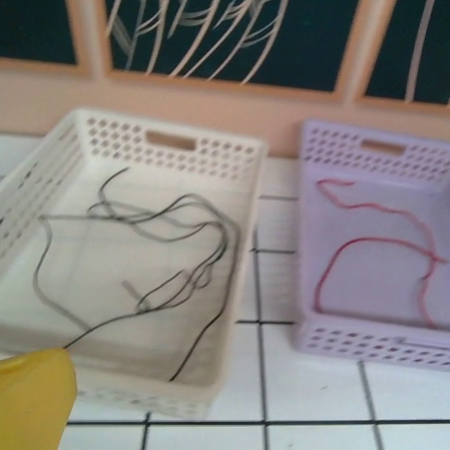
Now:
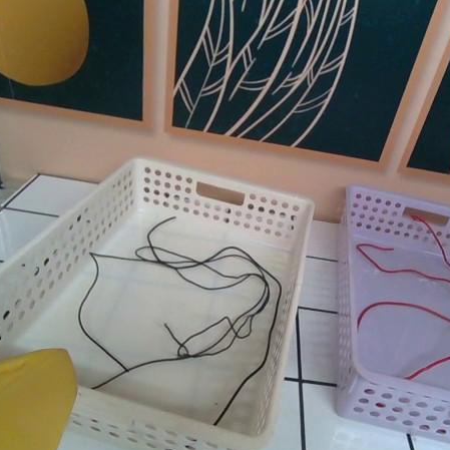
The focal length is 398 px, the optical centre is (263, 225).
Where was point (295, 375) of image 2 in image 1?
[254, 317]
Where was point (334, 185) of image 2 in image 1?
[289, 121]
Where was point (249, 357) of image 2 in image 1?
[208, 305]
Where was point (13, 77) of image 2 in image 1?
out of view
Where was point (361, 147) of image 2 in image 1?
[314, 79]
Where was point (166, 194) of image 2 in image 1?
[115, 146]
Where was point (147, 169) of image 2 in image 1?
[92, 121]
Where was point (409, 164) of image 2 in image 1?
[366, 94]
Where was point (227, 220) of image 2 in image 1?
[180, 168]
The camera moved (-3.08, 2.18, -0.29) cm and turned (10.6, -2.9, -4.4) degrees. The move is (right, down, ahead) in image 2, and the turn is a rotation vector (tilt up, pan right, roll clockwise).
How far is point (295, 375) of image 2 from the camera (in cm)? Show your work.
Match in image 1: (254, 317)
Lens distortion: small
Corrected for the turn = (254, 317) rotated by (-10.6, 2.9, 4.4) degrees = (264, 399)
Parallax in x = 264 - 295 = -31 px
Pixels from centre = 264 - 263 = 1 px
Depth = (focal length × move right - pixels from centre × move ahead) / parallax = (398 × (-3.08) - 1 × (-0.29)) / (-31) = (-1225.84 - (-0.29)) / (-31) = -1225.55 / (-31) = 39.5 cm
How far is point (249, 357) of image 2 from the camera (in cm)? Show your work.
Match in image 1: (208, 305)
Lens distortion: small
Corrected for the turn = (208, 305) rotated by (-10.6, 2.9, 4.4) degrees = (217, 381)
Parallax in x = 217 - 249 = -32 px
Pixels from centre = 217 - 263 = -46 px
Depth = (focal length × move right - pixels from centre × move ahead) / parallax = (398 × (-3.08) - (-46) × (-0.29)) / (-32) = (-1225.84 - 13.34) / (-32) = -1239.18 / (-32) = 38.7 cm
